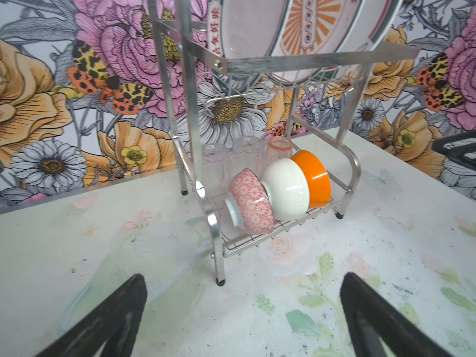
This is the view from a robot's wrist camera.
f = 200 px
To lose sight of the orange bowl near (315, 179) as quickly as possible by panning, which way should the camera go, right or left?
left

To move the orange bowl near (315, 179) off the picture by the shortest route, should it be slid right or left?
right

